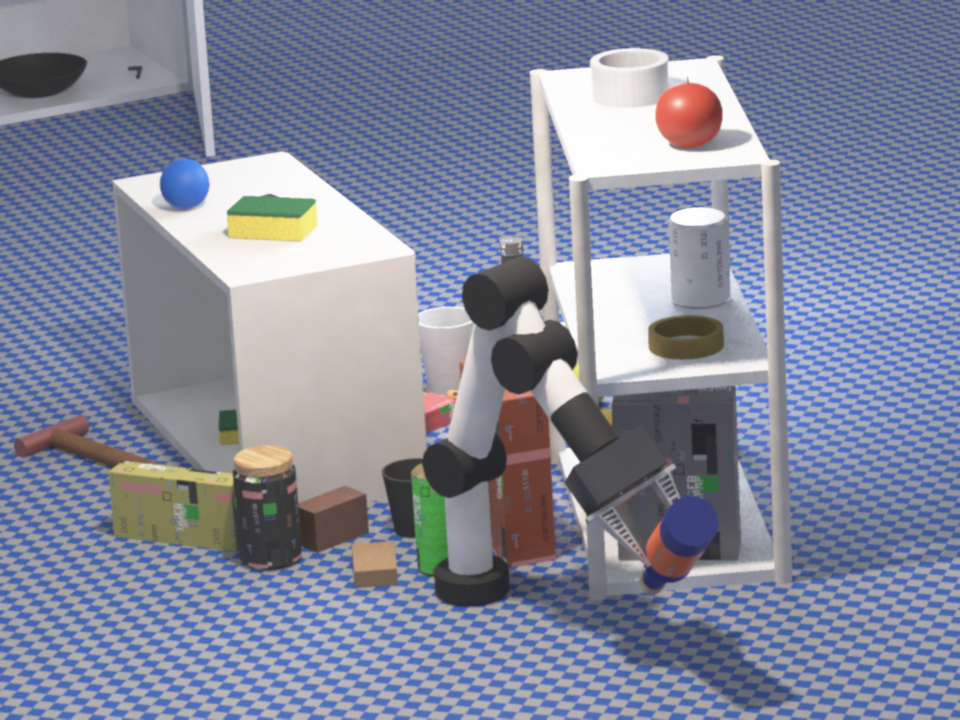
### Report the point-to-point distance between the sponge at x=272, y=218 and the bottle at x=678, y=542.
3.0 ft.

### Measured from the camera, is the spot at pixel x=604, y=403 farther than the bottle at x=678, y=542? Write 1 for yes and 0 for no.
1

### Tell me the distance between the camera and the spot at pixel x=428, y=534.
16.1 ft.

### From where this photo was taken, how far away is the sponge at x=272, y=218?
16.9 ft.

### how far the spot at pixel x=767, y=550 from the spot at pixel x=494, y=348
1.6 ft.

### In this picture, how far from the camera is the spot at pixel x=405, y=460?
16.6 ft.

